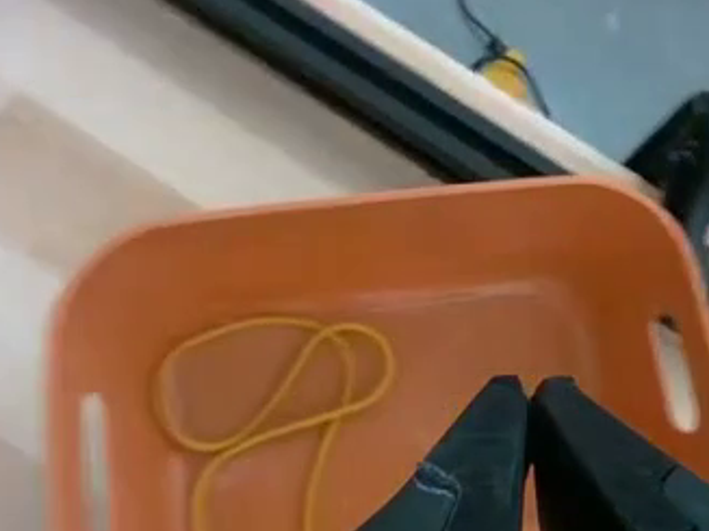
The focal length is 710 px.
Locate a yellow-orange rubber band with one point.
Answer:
(269,395)

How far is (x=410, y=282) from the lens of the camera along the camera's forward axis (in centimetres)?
21.9

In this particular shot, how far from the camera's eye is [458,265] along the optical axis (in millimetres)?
212

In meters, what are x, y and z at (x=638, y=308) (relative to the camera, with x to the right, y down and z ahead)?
(0.081, 0.012, 0.191)

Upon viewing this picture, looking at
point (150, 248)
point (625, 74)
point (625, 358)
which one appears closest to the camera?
point (150, 248)

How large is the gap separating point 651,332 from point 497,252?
5.0cm

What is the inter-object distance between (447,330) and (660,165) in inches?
3.65

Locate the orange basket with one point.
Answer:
(413, 276)

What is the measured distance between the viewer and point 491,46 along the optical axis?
1.257 metres

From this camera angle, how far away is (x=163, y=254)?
6.92 inches

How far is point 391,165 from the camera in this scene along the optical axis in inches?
9.57

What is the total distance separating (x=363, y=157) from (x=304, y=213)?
0.075m

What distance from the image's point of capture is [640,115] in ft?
4.039

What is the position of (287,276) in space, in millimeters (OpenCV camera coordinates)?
(-18, 3, 205)

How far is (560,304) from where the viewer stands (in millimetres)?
219

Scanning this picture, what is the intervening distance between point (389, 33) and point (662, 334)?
13.6 centimetres

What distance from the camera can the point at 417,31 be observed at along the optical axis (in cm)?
126.5

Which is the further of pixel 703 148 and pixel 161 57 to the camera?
pixel 161 57

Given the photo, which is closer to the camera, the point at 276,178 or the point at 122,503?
the point at 122,503
